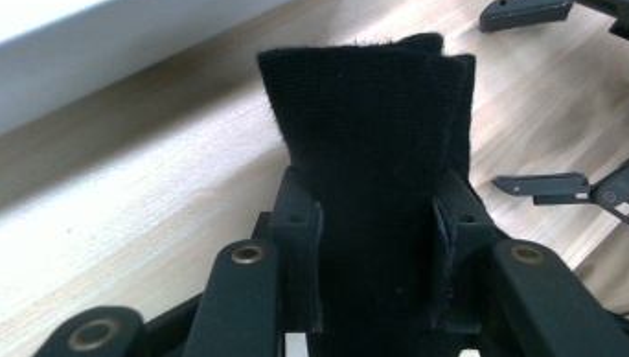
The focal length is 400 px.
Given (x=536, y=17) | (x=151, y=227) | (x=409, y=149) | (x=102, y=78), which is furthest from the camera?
(x=536, y=17)

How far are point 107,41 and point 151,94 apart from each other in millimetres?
51

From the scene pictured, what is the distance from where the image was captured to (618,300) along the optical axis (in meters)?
0.317

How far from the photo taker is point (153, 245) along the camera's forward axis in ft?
0.520

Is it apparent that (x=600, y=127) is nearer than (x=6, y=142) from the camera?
No

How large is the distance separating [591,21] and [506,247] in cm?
23.1

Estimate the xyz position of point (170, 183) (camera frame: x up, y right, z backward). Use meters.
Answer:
(-0.002, -0.057, -0.160)

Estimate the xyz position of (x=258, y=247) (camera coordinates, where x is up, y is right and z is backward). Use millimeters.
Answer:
(-13, -10, -74)

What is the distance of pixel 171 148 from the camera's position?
0.524 ft

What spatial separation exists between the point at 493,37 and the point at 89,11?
19.3 cm

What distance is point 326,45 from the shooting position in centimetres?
17.9

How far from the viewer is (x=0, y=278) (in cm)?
14.3

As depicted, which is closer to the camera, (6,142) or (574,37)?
(6,142)

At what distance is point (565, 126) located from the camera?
22.5cm

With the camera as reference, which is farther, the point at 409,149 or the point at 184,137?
the point at 184,137

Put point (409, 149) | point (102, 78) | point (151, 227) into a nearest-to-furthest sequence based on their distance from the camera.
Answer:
point (409, 149), point (102, 78), point (151, 227)

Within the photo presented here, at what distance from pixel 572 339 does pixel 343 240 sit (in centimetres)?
4.6

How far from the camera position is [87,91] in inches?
5.51

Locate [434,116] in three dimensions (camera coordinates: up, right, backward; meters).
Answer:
(0.012, 0.024, -0.077)

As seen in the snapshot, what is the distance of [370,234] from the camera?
0.281 ft

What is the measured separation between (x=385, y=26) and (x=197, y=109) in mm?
96

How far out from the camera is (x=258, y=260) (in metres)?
0.071

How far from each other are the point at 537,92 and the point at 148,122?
0.202m
